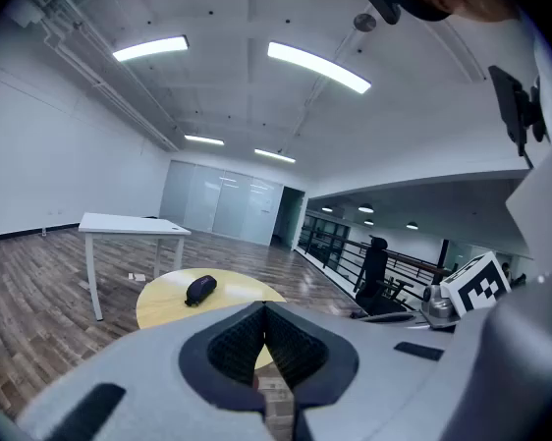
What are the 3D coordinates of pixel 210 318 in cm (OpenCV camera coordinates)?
(-3.7, 5.7, 7.1)

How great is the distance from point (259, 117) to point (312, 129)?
5.038 ft

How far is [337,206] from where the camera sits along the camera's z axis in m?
5.359

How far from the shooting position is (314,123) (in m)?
3.665

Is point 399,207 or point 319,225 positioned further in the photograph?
point 319,225

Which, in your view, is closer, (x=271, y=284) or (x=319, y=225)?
(x=271, y=284)

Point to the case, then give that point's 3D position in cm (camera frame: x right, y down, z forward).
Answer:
(200, 289), at (-27.0, 25.0, 46.4)

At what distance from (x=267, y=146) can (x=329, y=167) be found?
2.280 meters

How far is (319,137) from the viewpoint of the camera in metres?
4.168

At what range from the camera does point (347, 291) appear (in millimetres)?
2598

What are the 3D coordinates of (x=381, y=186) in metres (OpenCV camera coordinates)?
(2.035, -0.677, 2.551)

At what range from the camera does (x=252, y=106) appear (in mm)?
3370

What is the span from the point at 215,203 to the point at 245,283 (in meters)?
4.777

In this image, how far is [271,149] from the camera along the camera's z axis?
5216 mm

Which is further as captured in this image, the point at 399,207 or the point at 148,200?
the point at 148,200

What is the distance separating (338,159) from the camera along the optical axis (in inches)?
163.11

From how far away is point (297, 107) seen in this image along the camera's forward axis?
3.192 metres

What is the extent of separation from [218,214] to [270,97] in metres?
3.884
